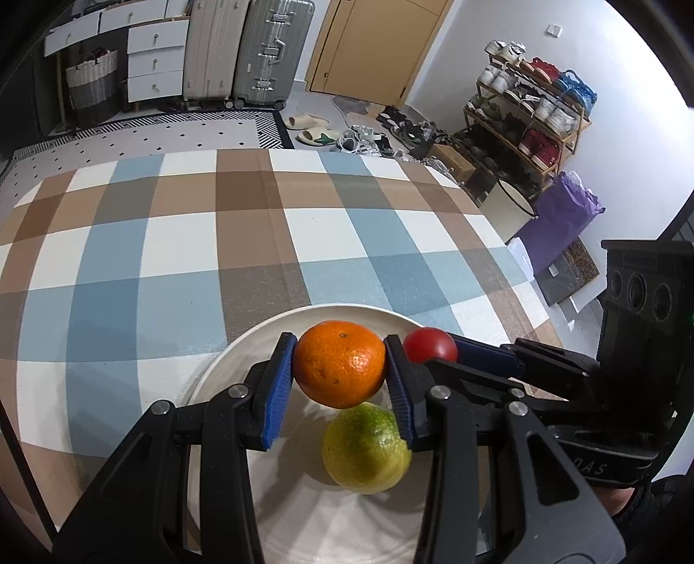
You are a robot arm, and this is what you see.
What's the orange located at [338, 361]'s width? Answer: ~37 mm
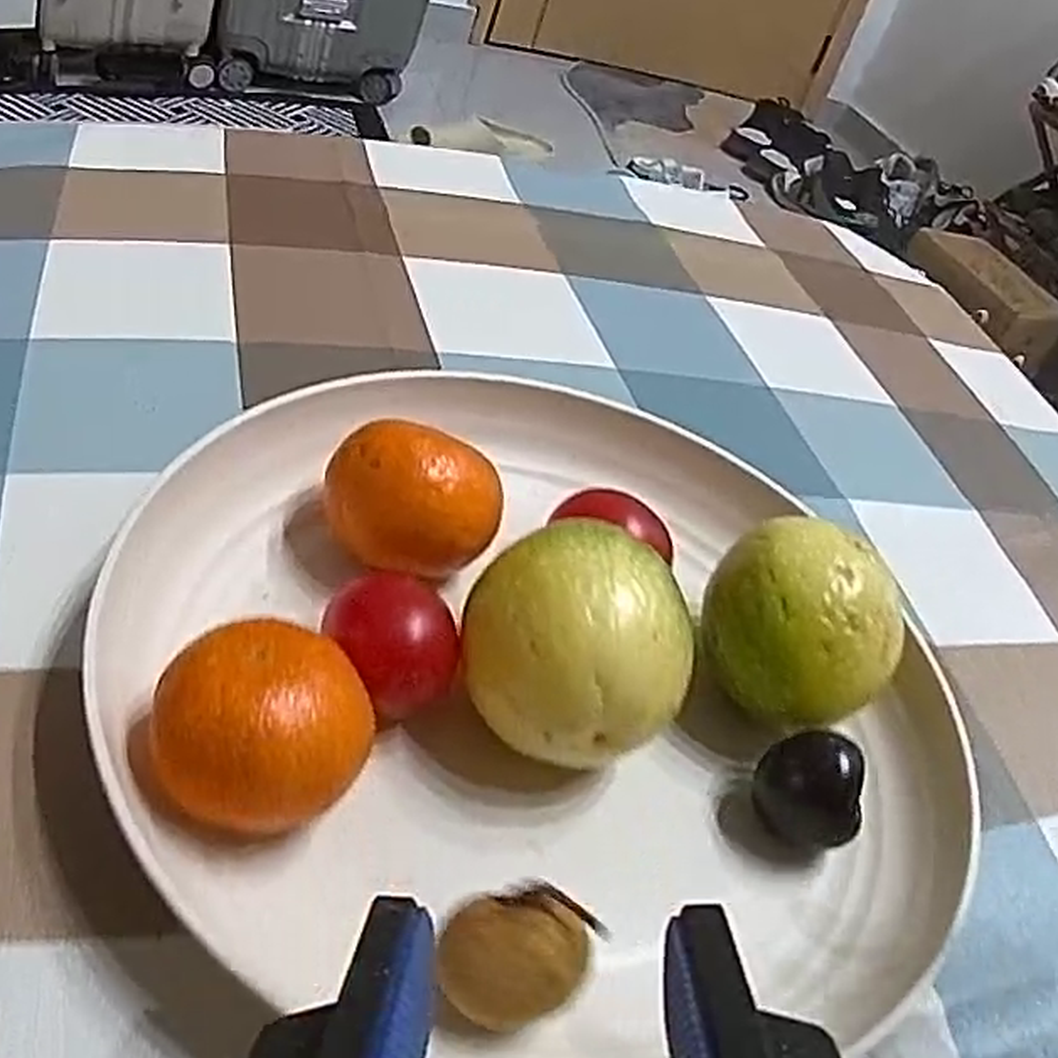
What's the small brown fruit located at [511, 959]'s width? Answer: ~28 mm
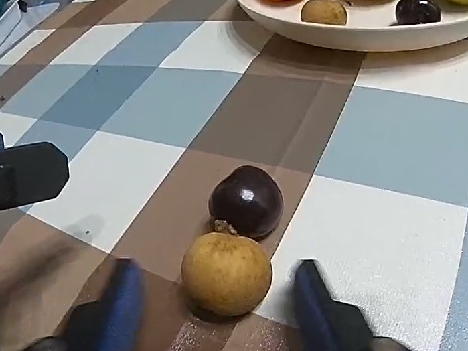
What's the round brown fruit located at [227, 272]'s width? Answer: ~28 mm
